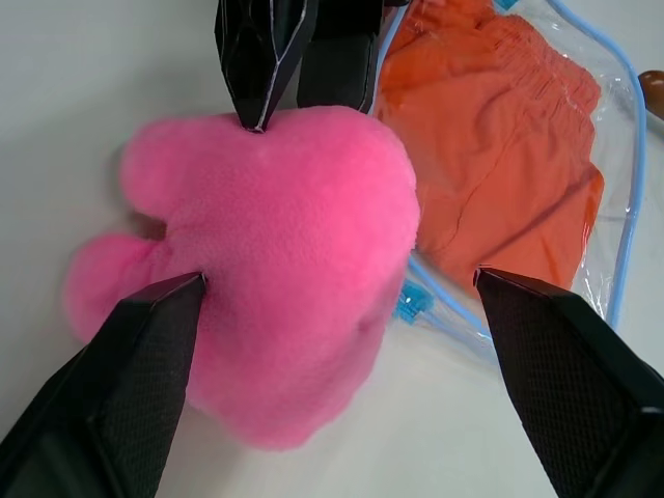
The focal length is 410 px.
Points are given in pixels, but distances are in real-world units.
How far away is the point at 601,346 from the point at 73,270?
0.13m

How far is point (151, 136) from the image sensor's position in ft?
0.38

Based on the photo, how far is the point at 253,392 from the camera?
0.10 meters

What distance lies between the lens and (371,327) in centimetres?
10.3

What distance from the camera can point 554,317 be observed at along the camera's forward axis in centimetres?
7.2

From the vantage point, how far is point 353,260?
94 millimetres

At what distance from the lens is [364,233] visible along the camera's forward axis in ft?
0.31

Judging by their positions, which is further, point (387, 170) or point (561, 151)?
point (561, 151)

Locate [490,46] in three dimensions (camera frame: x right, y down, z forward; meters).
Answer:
(0.096, -0.120, 0.237)

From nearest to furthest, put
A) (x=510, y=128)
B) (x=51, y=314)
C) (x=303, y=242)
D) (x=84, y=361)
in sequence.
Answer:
(x=84, y=361) < (x=303, y=242) < (x=51, y=314) < (x=510, y=128)

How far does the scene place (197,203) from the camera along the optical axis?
0.344 feet

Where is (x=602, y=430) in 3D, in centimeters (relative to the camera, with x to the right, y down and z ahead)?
(4.1, 2.7, 6.0)

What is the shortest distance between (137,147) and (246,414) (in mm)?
79

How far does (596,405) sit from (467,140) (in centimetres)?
17.7

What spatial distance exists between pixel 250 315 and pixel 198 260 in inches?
0.79

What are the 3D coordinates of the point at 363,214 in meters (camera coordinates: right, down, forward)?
(0.009, -0.008, 0.096)

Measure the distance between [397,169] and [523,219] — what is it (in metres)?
0.15

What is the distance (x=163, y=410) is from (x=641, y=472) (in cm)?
7.6

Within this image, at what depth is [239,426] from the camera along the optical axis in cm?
10.3

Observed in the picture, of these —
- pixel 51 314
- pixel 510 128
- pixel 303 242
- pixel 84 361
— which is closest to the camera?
pixel 84 361

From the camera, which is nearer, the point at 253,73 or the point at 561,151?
the point at 253,73

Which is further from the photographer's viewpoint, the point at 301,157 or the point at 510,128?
the point at 510,128

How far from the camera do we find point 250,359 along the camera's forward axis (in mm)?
96
